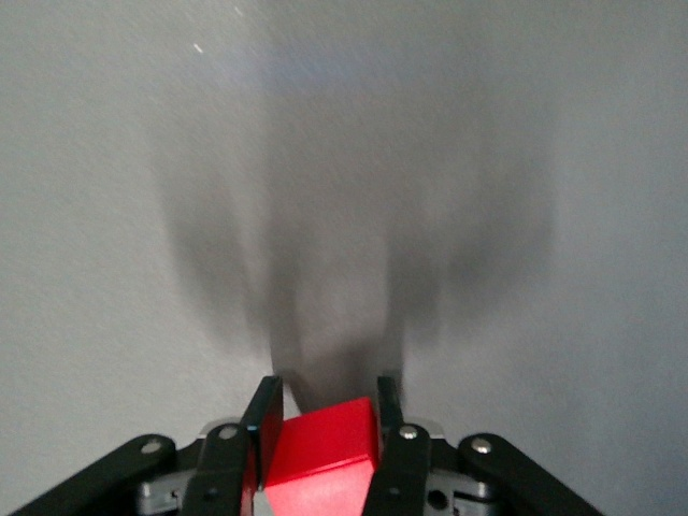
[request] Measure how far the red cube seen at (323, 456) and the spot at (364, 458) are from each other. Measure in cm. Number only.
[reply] 1.3
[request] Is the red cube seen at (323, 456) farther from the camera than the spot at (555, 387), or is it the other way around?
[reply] spot at (555, 387)
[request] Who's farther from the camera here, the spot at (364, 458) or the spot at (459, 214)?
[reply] spot at (459, 214)
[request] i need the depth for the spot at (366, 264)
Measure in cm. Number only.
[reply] 15.6
